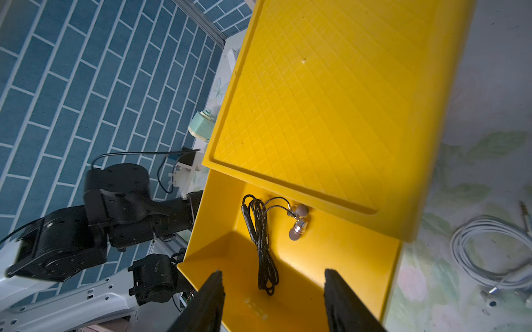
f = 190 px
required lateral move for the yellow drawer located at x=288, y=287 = Right.
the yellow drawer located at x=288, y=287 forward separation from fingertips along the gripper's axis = 5cm.
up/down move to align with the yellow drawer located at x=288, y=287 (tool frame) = Down by 9cm.
